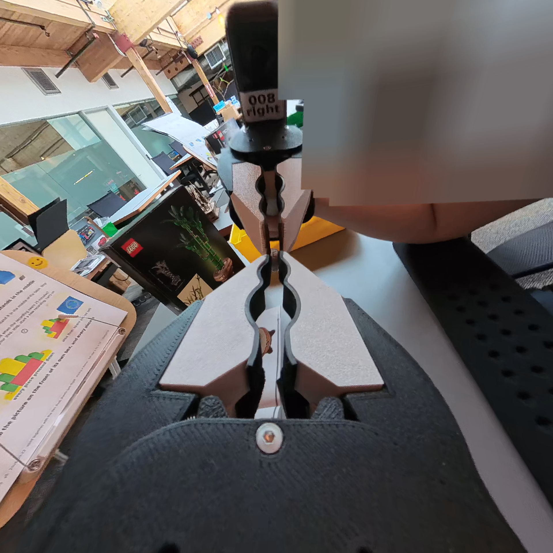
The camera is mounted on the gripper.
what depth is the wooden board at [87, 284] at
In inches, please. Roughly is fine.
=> About 17 in
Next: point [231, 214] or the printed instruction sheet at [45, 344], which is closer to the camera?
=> Point [231, 214]
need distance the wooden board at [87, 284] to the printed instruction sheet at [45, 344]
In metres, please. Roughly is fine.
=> About 0.12 m
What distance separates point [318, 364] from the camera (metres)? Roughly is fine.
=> About 0.07 m
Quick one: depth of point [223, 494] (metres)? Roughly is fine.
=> About 0.04 m
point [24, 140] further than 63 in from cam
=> Yes
